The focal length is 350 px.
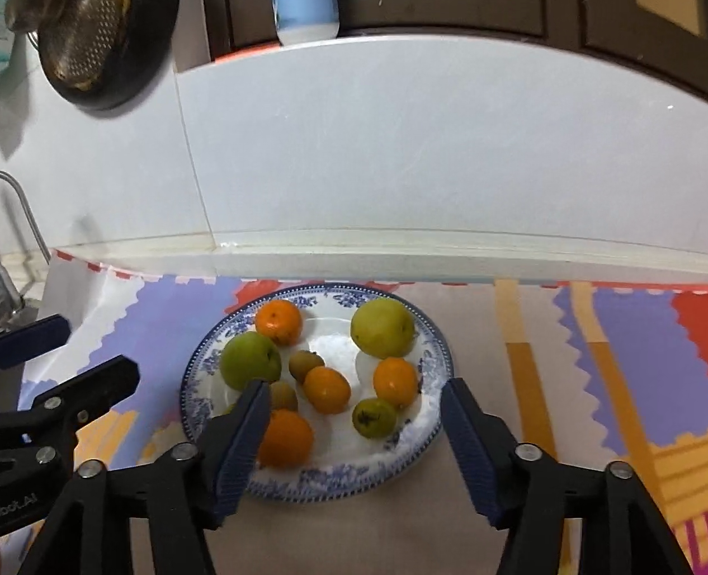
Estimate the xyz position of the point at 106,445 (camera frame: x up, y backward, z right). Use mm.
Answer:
(-130, -208, -205)

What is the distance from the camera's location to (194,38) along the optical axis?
10.41 inches

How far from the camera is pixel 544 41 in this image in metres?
0.240

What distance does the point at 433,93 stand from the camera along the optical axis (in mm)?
246

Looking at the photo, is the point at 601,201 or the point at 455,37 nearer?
the point at 455,37

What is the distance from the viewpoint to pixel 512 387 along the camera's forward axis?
0.781 feet

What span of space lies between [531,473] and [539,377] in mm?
211

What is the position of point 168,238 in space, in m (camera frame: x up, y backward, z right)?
(0.060, -0.376, -0.227)

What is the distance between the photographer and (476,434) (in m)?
0.081

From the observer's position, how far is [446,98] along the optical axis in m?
0.247

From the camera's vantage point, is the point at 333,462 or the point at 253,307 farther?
the point at 253,307

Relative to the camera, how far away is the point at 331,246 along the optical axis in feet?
1.139

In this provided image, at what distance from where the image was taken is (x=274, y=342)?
0.279 metres

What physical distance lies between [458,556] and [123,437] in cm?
26.1

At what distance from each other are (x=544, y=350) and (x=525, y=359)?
0.023 meters

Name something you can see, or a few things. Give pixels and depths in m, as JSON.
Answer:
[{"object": "white tiled wall", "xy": [407, 158], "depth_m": 0.285}, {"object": "blue-and-white patterned plate", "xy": [429, 354], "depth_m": 0.261}]

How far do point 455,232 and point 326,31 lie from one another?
22.5 centimetres

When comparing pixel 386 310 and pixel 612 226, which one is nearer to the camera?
pixel 386 310
